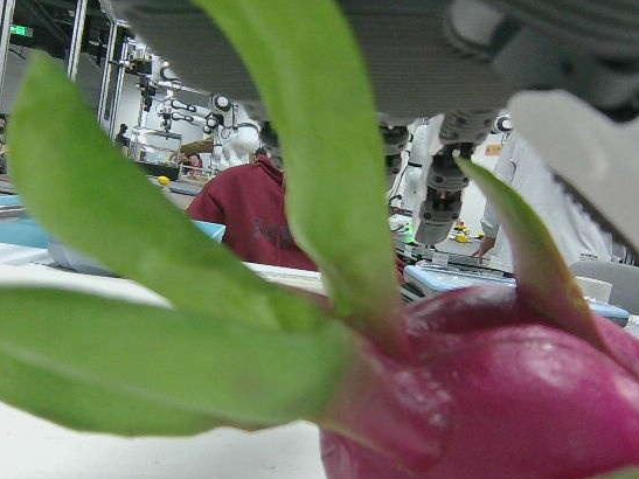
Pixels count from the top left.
Query: Length of the straight line joining the dragon fruit at 520,418 and point 122,257, in centimetres? Just the number.
Result: 8.8
Query: Give me the range from the camera to point 582,306. (in centimetres) Just the number.
Result: 13.0
Query: Kindly provide the distance between point 367,360 and point 582,306. (in centimetres) Just the number.
Result: 5.8
Query: what is distance of the dragon fruit at 520,418 to the camera
(in centimetres) Just the number.
Result: 11.5
Query: If you measured straight from point 125,446 to point 541,112 with a ruler, what would you get, in centimetres? Just the number.
Result: 21.4
